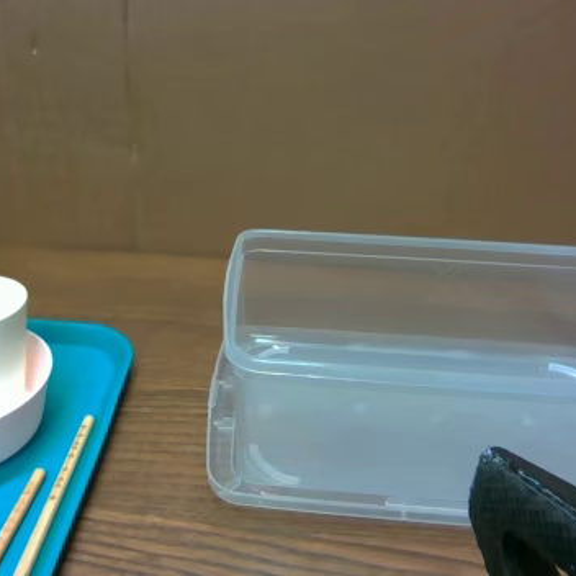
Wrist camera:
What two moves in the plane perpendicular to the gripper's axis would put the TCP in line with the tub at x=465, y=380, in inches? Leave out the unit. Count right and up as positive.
4.8, -3.2

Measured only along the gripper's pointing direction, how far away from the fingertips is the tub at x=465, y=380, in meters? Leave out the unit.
0.145

